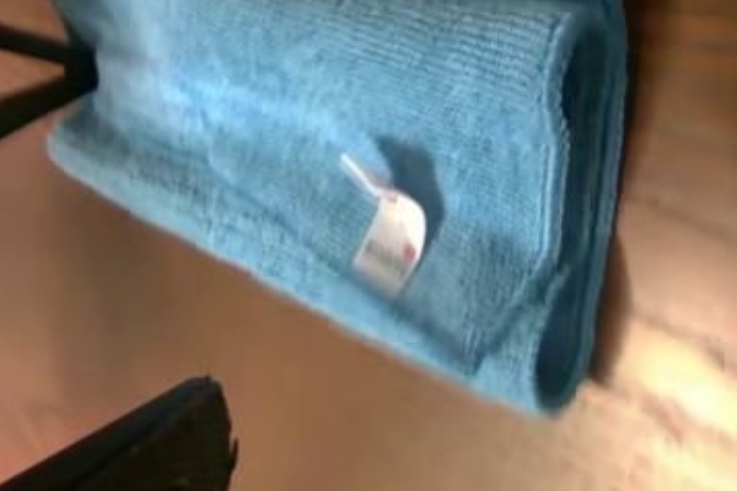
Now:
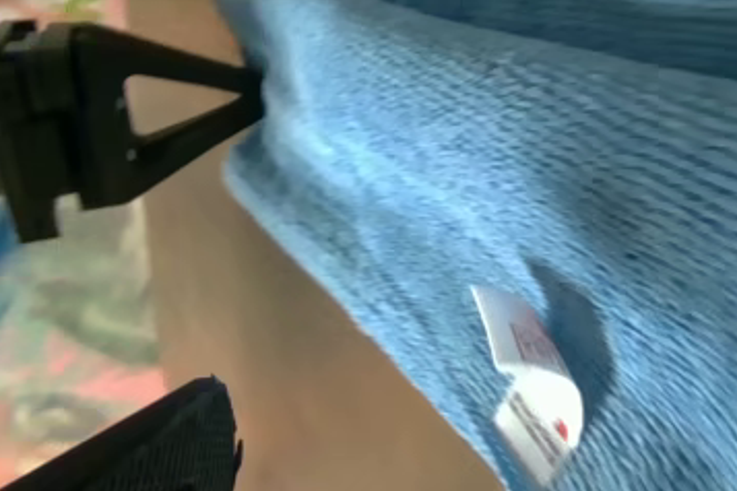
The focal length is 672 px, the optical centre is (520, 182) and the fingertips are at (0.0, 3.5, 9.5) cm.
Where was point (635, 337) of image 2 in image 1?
[456, 167]
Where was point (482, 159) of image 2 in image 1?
[339, 65]
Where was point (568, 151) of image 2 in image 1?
[403, 46]
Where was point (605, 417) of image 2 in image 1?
[442, 232]
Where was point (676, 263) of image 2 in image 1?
[477, 105]
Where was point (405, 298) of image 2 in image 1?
[262, 207]
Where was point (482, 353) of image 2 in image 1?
[340, 221]
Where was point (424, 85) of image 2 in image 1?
[287, 17]
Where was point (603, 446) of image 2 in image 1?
[442, 251]
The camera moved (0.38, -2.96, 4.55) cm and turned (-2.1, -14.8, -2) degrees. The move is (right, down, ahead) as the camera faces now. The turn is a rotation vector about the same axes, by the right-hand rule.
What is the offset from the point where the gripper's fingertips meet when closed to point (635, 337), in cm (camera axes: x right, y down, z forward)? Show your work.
Match in image 1: (456, 167)
Lens distortion: small
With the camera's turn undone = (456, 167) rotated by (2.1, 14.8, 2) degrees = (632, 143)
Parallax in y = 143 − 337 = -194 px
Pixels from centre = 143 − 182 = -39 px
Depth = (focal length × move down − pixels from centre × move ahead) ÷ parallax = (672 × (-2.96) − (-39) × 4.55) ÷ (-194) = (-1989.12 − (-177.45)) ÷ (-194) = -1811.67 ÷ (-194) = 9.3 cm
Right of the camera = (x − centre x) × depth ÷ focal length = (635 − 520) × 9.3 ÷ 672 = 1.6 cm
Down from the camera = (y − centre y) × depth ÷ focal length = (337 − 182) × 9.3 ÷ 672 = 2.1 cm
Offset = (right, down, depth) − fingertips = (1.6, 2.1, 9.3) − (0.0, 3.5, 9.5) = (1.6, -1.4, -0.2) cm
Between the fingers? maybe
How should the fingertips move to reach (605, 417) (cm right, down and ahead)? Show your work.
Match in image 1: (442, 232)
Lens distortion: small
With the camera's turn undone = (442, 232) rotated by (2.1, 14.8, 2) degrees = (615, 208)
Parallax in y = 208 − 417 = -209 px
Pixels from centre = 208 − 182 = 26 px
Depth = (focal length × move down − pixels from centre × move ahead) ÷ parallax = (672 × (-2.96) − 26 × 4.55) ÷ (-209) = (-1989.12 − 118.3) ÷ (-209) = -2107.42 ÷ (-209) = 10.1 cm
Right of the camera = (x − centre x) × depth ÷ focal length = (605 − 520) × 10.1 ÷ 672 = 1.3 cm
Down from the camera = (y − centre y) × depth ÷ focal length = (417 − 182) × 10.1 ÷ 672 = 3.5 cm
Offset = (right, down, depth) − fingertips = (1.3, 3.5, 10.1) − (0.0, 3.5, 9.5) = (1.3, 0.0, 0.6) cm
Between the fingers? maybe
